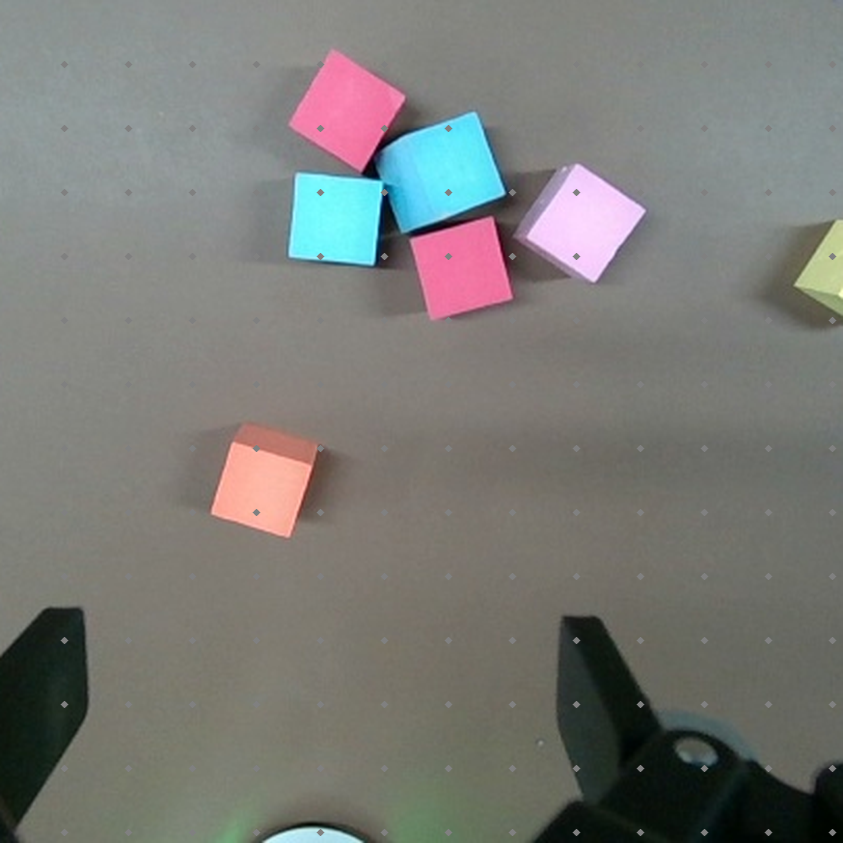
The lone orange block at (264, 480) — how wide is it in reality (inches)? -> 2.5 in.
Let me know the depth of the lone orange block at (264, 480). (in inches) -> 23.4 in.
